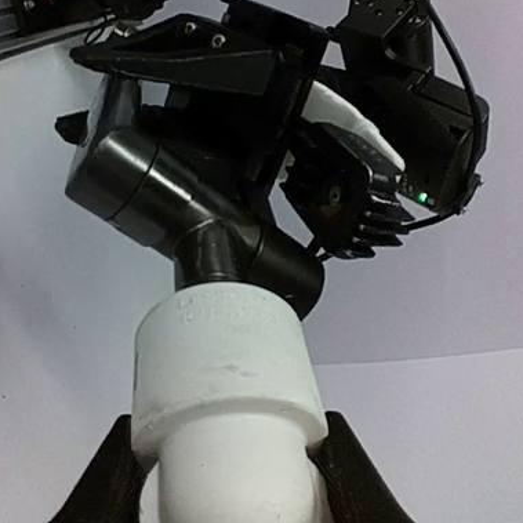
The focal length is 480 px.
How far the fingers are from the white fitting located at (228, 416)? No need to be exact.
~3 cm.
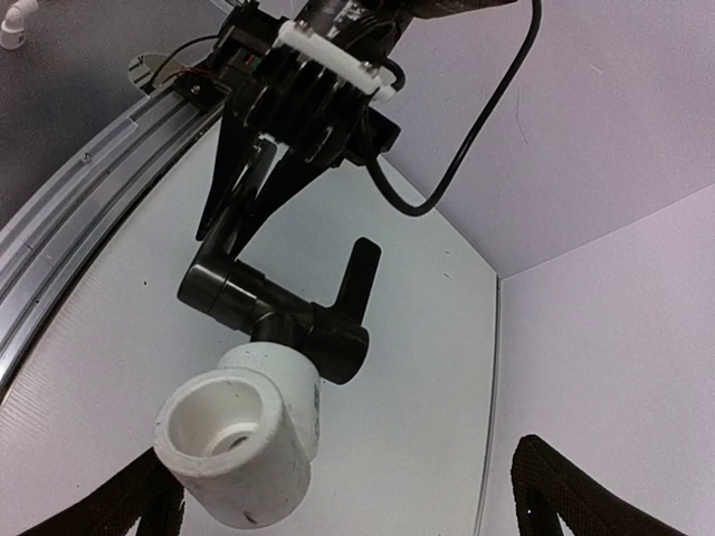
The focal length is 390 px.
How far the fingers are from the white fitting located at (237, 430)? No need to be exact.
~3 cm.
